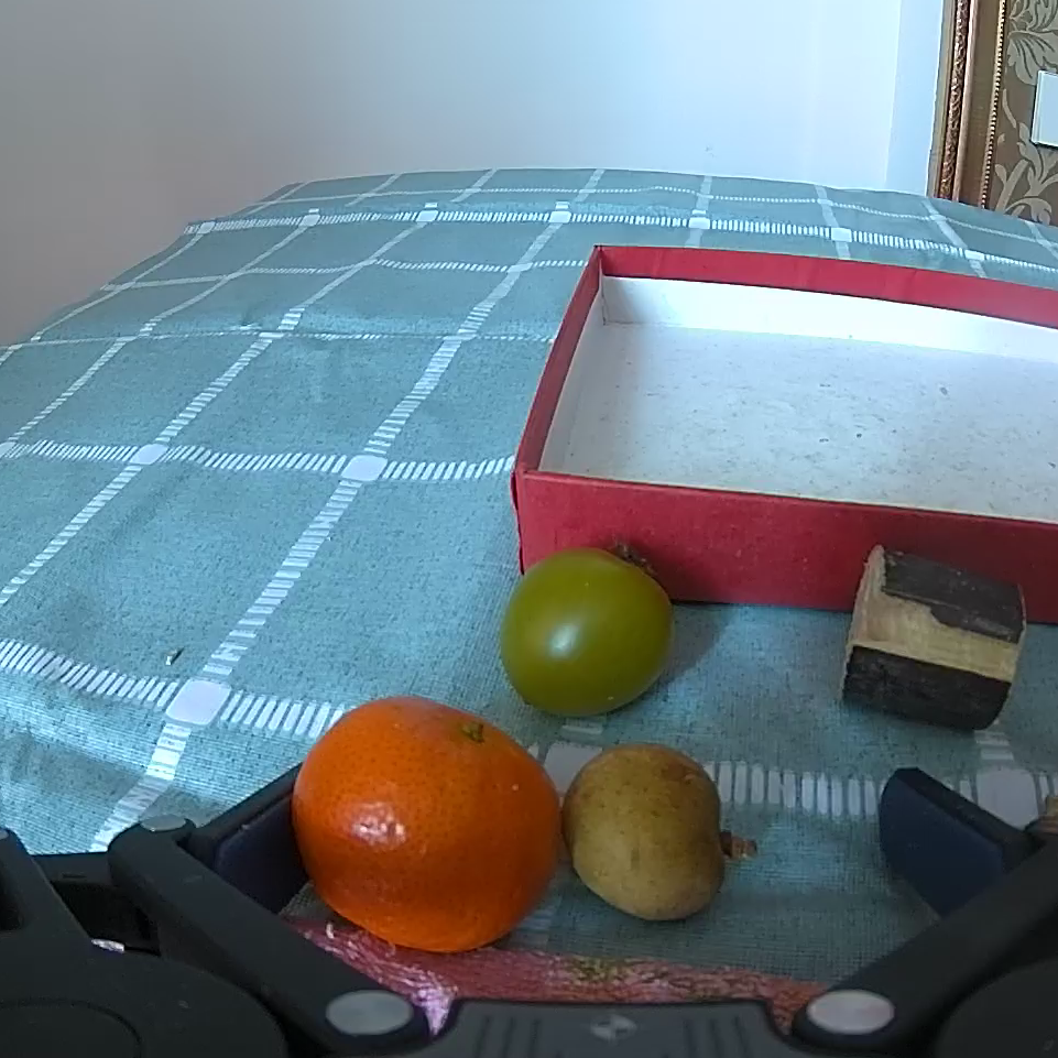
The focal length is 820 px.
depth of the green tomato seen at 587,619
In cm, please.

Roughly 15.6 centimeters.

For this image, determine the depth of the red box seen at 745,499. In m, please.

Roughly 0.173 meters.

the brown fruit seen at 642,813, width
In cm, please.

Roughly 2.5 centimeters.

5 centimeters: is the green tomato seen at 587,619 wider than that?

No.

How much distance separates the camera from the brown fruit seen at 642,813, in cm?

Roughly 12.4 centimeters.

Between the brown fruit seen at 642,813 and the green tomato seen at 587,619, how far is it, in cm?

Roughly 4.4 centimeters.

